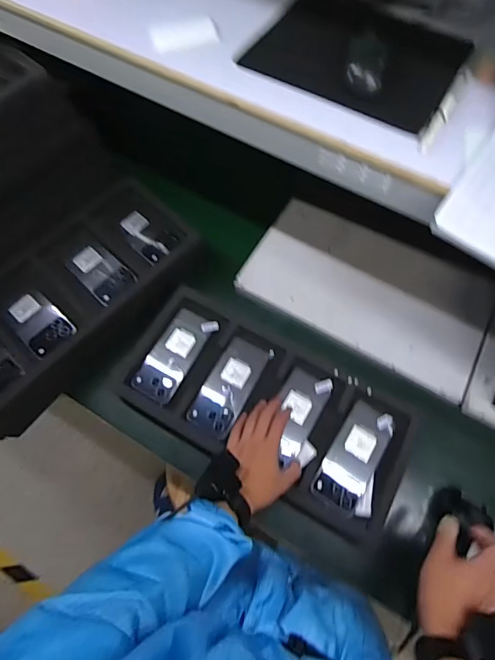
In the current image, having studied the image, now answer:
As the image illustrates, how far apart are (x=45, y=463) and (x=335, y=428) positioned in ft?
3.624

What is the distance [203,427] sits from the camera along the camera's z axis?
67.0 cm

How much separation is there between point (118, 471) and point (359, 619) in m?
1.025

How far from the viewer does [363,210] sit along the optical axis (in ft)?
2.583

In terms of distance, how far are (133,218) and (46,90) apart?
231mm

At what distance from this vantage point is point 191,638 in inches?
13.95

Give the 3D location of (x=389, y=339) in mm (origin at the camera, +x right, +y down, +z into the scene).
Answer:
(260, 15, 733)

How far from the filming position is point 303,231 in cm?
80.5

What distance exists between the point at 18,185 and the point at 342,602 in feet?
2.487

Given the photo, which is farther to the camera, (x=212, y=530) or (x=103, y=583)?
(x=212, y=530)

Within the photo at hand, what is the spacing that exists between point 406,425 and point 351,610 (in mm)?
258

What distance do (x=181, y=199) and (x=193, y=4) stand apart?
0.312 metres

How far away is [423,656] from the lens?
1.514ft

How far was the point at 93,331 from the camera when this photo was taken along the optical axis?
69.8 centimetres

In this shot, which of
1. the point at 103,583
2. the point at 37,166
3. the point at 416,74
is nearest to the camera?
the point at 103,583

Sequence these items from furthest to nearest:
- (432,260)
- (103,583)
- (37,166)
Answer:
(432,260), (37,166), (103,583)

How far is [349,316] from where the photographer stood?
2.439 feet

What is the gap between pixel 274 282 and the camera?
0.755 m

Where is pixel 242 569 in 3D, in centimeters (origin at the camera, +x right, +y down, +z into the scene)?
(-0.2, 28.3, 53.2)

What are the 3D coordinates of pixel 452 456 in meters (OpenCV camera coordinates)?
(0.344, 0.207, 0.683)

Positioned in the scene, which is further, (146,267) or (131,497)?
(131,497)

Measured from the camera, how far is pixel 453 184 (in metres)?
0.395

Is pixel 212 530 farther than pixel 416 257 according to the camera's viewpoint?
No
